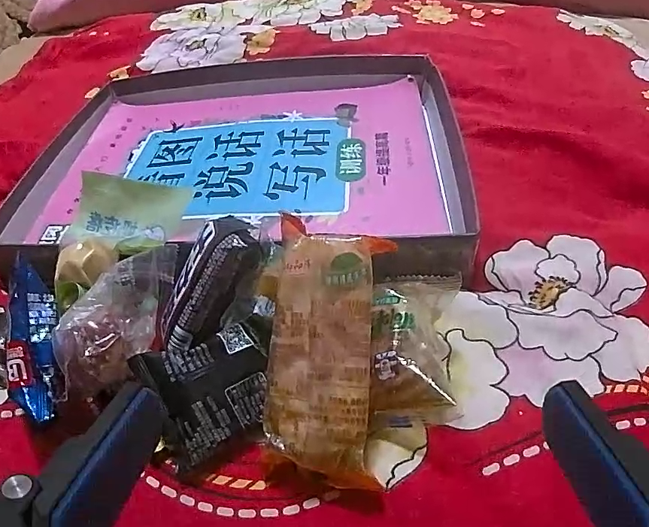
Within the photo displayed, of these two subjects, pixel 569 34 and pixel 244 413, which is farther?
pixel 569 34

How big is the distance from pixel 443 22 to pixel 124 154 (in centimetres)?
38.6

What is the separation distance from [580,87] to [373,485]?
1.229 ft

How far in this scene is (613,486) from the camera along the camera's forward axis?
0.07 m

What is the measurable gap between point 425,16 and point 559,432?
528 millimetres

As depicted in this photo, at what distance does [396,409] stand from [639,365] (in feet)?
0.38

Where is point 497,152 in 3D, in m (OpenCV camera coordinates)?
(0.119, -0.076, 0.297)

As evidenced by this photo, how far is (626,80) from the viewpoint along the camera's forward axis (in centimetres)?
36.4

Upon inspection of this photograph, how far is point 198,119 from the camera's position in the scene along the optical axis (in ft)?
1.20

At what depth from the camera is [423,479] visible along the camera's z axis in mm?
154

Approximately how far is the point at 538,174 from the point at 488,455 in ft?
0.65

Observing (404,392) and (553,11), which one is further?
(553,11)

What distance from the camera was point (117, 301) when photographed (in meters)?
0.17

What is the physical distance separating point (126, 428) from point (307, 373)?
0.07 meters

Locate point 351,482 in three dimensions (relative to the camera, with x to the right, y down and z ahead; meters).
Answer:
(0.009, 0.077, 0.149)

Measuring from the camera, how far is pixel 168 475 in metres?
0.17

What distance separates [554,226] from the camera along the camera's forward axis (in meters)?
0.24

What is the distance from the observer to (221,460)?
0.546 ft

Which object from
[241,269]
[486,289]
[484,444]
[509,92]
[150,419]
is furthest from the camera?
[509,92]

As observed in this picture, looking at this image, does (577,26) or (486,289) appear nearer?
(486,289)

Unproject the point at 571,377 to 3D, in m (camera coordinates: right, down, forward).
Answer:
(0.103, 0.049, 0.172)

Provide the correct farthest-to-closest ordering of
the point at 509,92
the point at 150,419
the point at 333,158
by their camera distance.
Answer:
the point at 509,92, the point at 333,158, the point at 150,419

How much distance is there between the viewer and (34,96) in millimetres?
454
